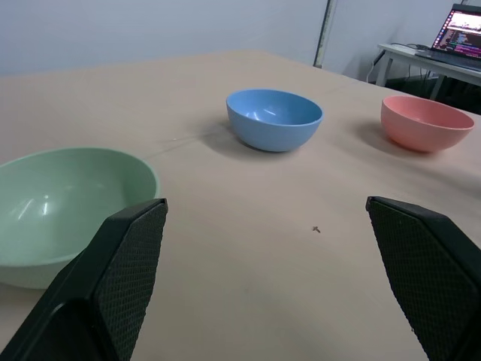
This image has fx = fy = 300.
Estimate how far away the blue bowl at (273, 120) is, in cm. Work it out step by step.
Actual size ≈ 11.2 cm
Opposite edges: (228, 111), (315, 129)
Size in pixels = √((315 - 228)² + (129 - 111)²) = 89 px
Depth = focal length × actual size / size in pixels = 300 × 11.2 / 89 = 37.8 cm
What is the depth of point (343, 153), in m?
0.411
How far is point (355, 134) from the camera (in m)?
0.468
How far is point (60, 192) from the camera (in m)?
0.261
